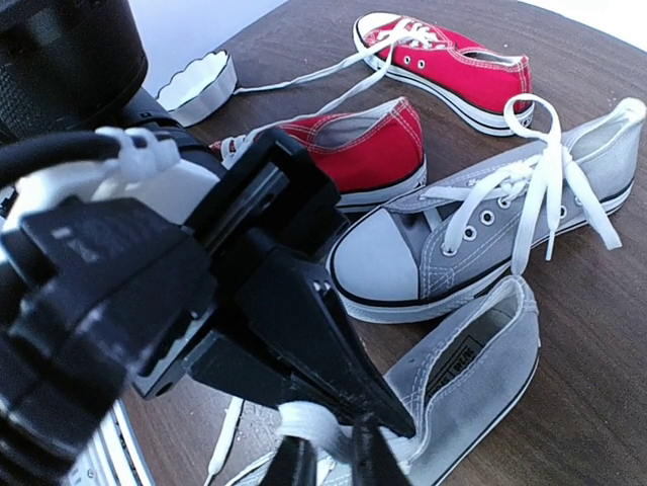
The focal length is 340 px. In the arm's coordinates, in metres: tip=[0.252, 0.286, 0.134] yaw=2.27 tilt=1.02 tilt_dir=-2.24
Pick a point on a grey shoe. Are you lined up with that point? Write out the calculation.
Grey shoe: at (417, 258)
Where the gripper would land if lowered straight down: (340, 425)
Gap right in the picture ≈ 0.027 m
Gap up in the picture ≈ 0.094 m
Picture right, in the arm's axes = (cos(yaw), sin(yaw)) = (cos(2.27), sin(2.27)) = (-0.644, 0.765)
Picture up, in the arm's axes = (-sin(yaw), cos(yaw)) = (-0.765, -0.644)
Move = gap right × picture right + gap up × picture up = 0.027 × (-0.644, 0.765) + 0.094 × (-0.765, -0.644) = (-0.089, -0.040) m
New position = tip + move = (0.252, 0.286) + (-0.089, -0.040) = (0.163, 0.246) m
Length of the move = √((-0.089)² + (-0.040)²) = 0.098 m
Lined up (within 0.02 m)? 0.098 ≥ 0.02, so no
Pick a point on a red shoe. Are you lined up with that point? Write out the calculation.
Red shoe: at (472, 78)
Where the gripper would land if lowered straight down: (340, 425)
Gap right in the picture ≈ 0.104 m
Gap up in the picture ≈ 0.240 m
Picture right, in the arm's axes = (cos(yaw), sin(yaw)) = (cos(2.27), sin(2.27)) = (-0.644, 0.765)
Picture up, in the arm's axes = (-sin(yaw), cos(yaw)) = (-0.765, -0.644)
Move = gap right × picture right + gap up × picture up = 0.104 × (-0.644, 0.765) + 0.240 × (-0.765, -0.644) = (-0.251, -0.075) m
New position = tip + move = (0.252, 0.286) + (-0.251, -0.075) = (0.001, 0.211) m
Length of the move = √((-0.251)² + (-0.075)²) = 0.262 m
Lined up (within 0.02 m)? 0.262 ≥ 0.02, so no
